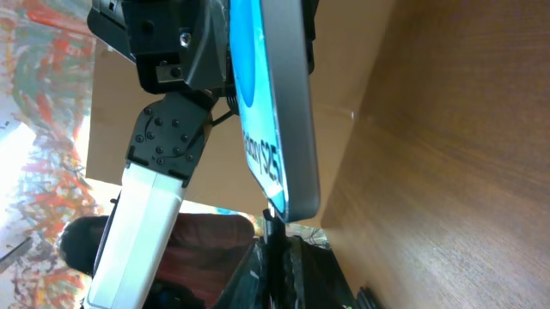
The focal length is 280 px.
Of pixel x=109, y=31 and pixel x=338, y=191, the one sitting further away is pixel x=338, y=191.
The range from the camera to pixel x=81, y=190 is 2.041 m.
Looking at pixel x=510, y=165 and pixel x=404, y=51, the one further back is pixel x=404, y=51.
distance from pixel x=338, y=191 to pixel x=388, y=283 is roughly 0.329 m
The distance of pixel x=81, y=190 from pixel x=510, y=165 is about 2.423 m.
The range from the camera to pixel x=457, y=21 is 0.492 m.
